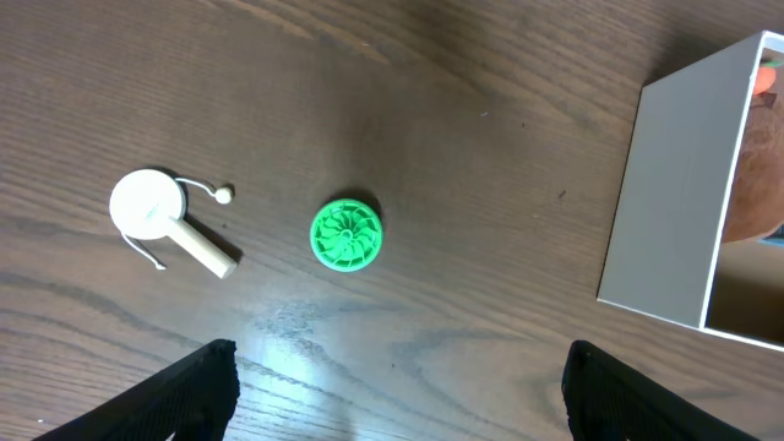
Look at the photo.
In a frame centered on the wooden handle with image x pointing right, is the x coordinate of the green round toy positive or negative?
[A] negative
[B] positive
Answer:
B
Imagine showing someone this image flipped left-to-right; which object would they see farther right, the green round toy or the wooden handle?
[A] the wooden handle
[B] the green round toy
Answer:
A
